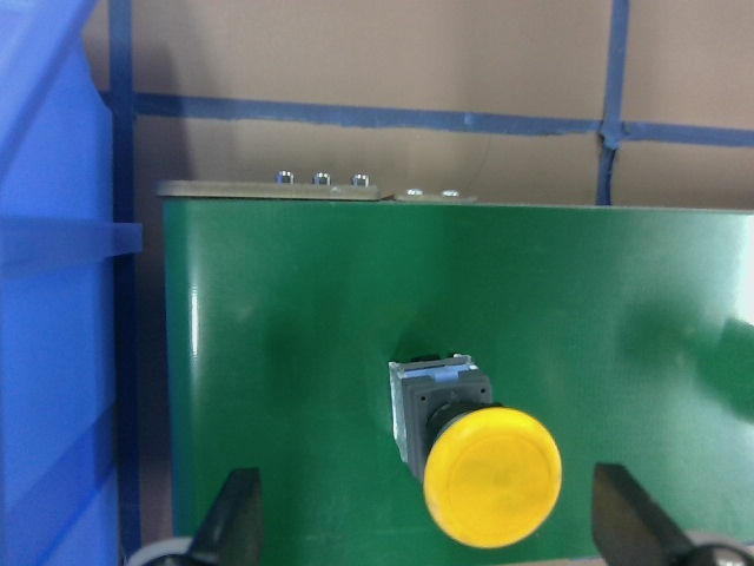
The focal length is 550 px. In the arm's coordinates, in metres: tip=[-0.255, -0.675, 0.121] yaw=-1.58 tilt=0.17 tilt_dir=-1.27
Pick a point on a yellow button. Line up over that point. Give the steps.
Yellow button: pixel (491, 475)
Where the gripper would land: (422, 481)
Error right in the picture ≈ 0.018 m
Error up in the picture ≈ 0.004 m
Picture right, in the arm's axes = (cos(yaw), sin(yaw)) = (cos(-1.58), sin(-1.58)) = (-0.009, -1.000)
Picture up, in the arm's axes = (-sin(yaw), cos(yaw)) = (1.000, -0.009)
Move = error right · picture right + error up · picture up = 0.018 · (-0.009, -1.000) + 0.004 · (1.000, -0.009) = (0.004, -0.018) m
Target = tip + move = (-0.255, -0.675) + (0.004, -0.018) = (-0.251, -0.693) m
Length of the move = √(0.004² + (-0.018)²) = 0.018 m
Lined up before moving (within 0.02 m)? 0.018 < 0.02, so yes
